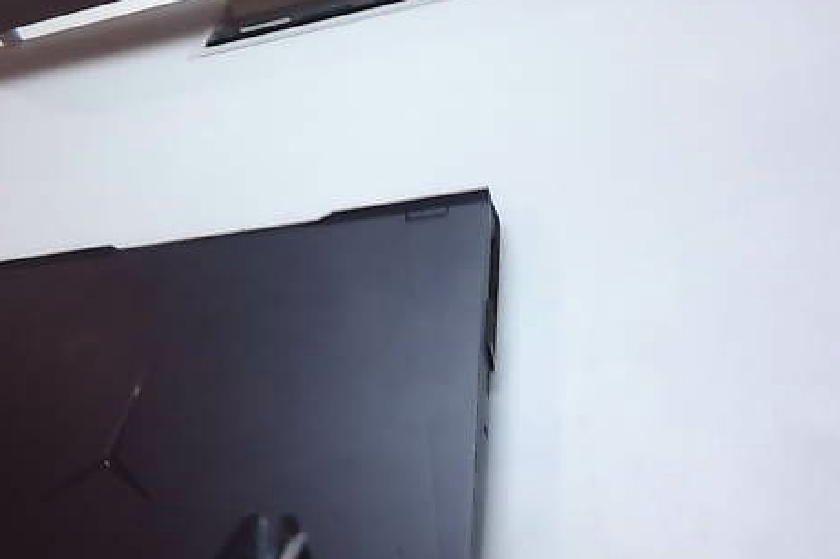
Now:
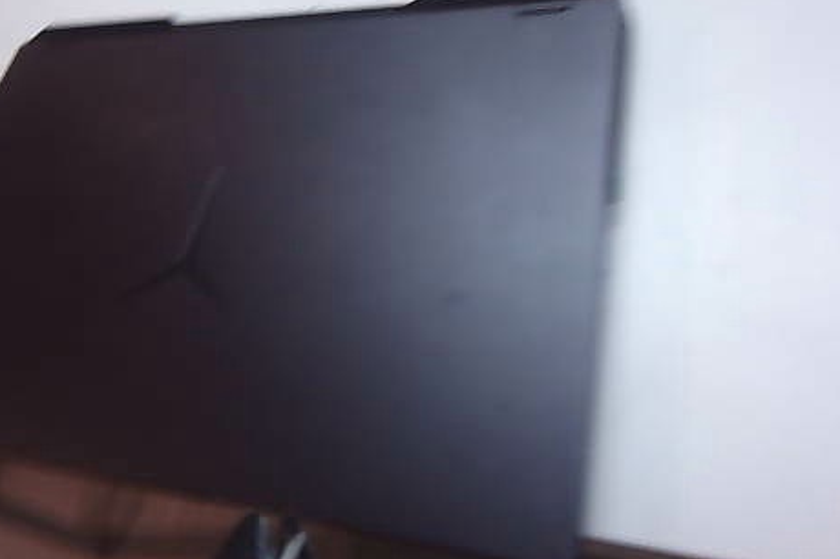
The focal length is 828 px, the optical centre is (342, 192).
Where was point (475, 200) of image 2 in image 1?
[375, 374]
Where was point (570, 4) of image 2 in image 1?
[449, 211]
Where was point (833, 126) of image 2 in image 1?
[668, 295]
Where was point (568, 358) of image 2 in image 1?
[457, 503]
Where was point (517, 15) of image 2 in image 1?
[407, 222]
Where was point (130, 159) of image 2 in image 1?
[66, 368]
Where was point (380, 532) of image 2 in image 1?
out of view
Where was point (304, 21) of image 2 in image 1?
[228, 238]
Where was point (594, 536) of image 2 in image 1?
out of view
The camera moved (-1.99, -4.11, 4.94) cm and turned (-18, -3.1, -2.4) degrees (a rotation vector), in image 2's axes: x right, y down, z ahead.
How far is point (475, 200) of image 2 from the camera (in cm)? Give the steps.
Match in image 1: (375, 374)
Lens distortion: small
Without the rotation = (375, 374) rotated by (18, 3.1, 2.4) degrees = (417, 113)
Parallax in y = 113 − 200 = -87 px
Pixels from centre = 113 − 192 = -79 px
Depth = (focal length × move down − pixels from centre × move ahead) / parallax = (828 × (-4.11) − (-79) × 4.94) / (-87) = (-3403.08 − (-390.26)) / (-87) = -3012.82 / (-87) = 34.6 cm
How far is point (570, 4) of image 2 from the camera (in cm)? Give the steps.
Match in image 1: (449, 211)
Lens distortion: small
Without the rotation = (449, 211) rotated by (18, 3.1, 2.4) degrees = (506, -51)
Parallax in x = 506 − 570 = -64 px
Pixels from centre = 506 − 342 = 164 px
Depth = (focal length × move right − pixels from centre × move ahead) / parallax = (828 × (-1.99) − 164 × 4.94) / (-64) = (-1647.72 − 810.16) / (-64) = -2457.88 / (-64) = 38.4 cm
